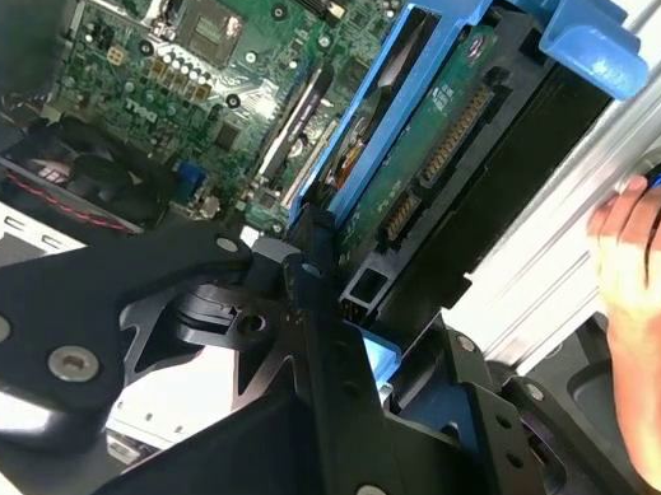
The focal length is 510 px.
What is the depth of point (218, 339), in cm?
10.8
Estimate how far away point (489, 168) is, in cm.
11.2
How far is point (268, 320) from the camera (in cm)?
11.1
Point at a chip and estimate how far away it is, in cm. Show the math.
Position in the image: (209, 29)
Endpoints: (183, 16), (236, 42)
Size in the image = √((236 − 183)² + (42 − 16)²) = 59 px
True size ≈ 4.1 cm
Distance from the camera = focal length × true size / size in the image = 510 × 4.1 / 59 = 35.4 cm
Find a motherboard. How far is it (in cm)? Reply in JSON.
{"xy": [229, 80], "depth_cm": 39.4}
